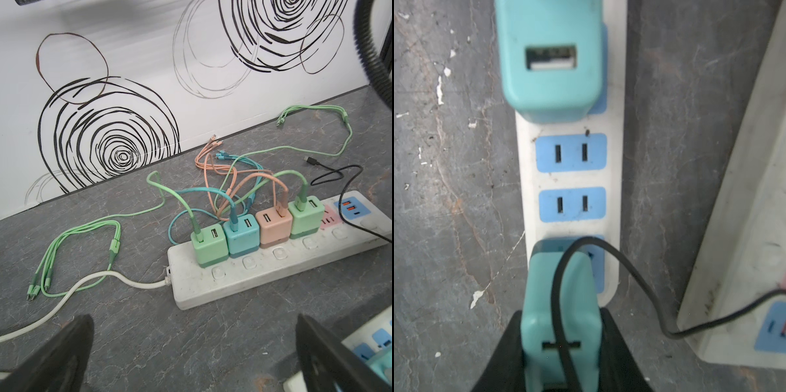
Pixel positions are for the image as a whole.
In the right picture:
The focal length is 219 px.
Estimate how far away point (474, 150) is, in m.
0.129
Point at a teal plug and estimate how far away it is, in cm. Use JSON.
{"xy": [579, 303], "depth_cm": 7.2}
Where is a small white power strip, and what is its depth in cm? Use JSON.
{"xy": [614, 170], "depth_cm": 10.7}
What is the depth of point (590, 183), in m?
0.107
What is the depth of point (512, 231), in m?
0.143
